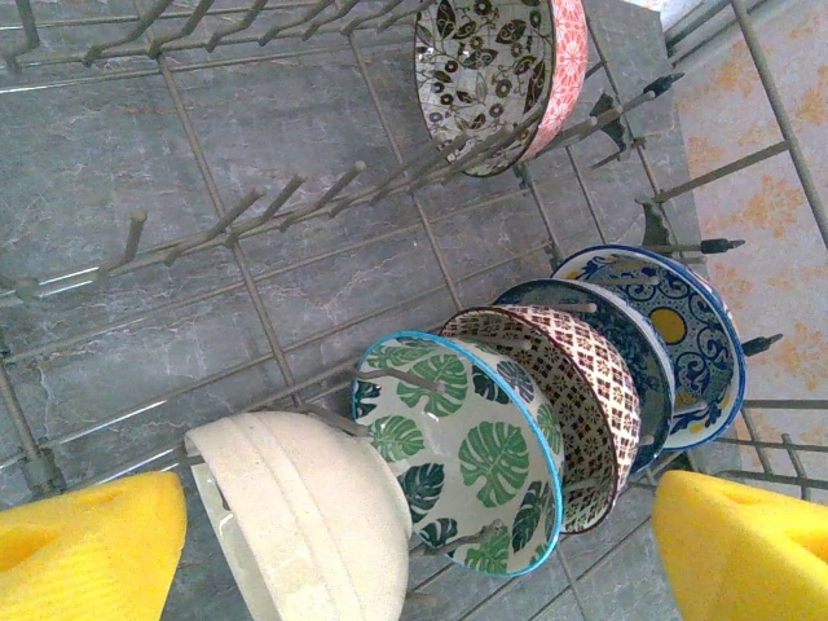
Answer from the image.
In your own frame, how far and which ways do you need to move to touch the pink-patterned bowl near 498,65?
0.048 m to the right, 0.070 m up, 0.270 m forward.
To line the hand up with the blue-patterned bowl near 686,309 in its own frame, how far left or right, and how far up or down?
0.151 m to the right, 0.054 m down.
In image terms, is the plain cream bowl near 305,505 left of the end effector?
Yes.
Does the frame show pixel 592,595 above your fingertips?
No.
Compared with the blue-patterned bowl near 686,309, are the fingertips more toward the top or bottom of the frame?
Bottom.
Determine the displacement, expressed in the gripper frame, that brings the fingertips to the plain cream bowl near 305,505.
0.037 m to the left, 0.056 m down, 0.049 m forward.
